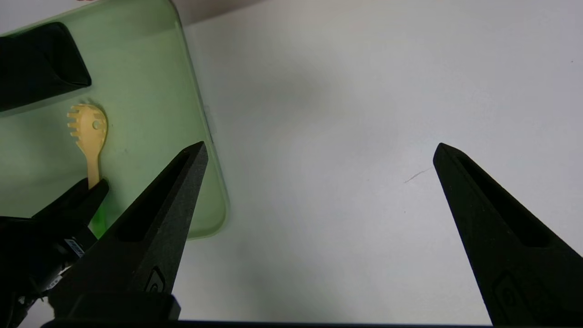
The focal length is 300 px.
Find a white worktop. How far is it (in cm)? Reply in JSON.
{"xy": [319, 228], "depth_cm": 32.5}
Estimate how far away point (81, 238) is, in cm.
26.5
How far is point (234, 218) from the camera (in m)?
0.337
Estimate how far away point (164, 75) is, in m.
0.316
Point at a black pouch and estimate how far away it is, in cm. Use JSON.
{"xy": [40, 66], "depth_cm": 29.2}
